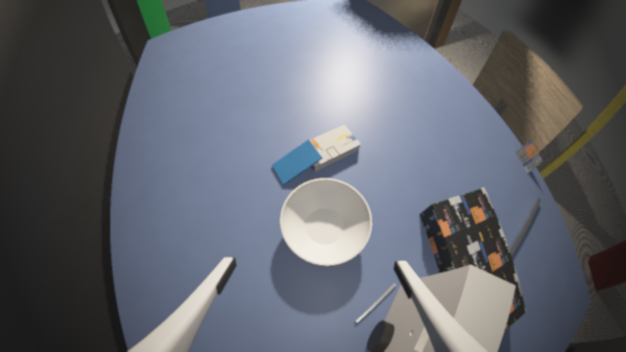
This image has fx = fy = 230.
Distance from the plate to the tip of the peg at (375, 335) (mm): 14 mm
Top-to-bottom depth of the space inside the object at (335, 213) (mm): 33 mm
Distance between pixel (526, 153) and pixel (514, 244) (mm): 261 mm
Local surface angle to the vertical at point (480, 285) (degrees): 90 degrees
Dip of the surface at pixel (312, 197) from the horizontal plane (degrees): 42 degrees
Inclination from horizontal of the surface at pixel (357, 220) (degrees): 43 degrees
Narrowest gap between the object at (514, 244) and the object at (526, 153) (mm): 71 mm
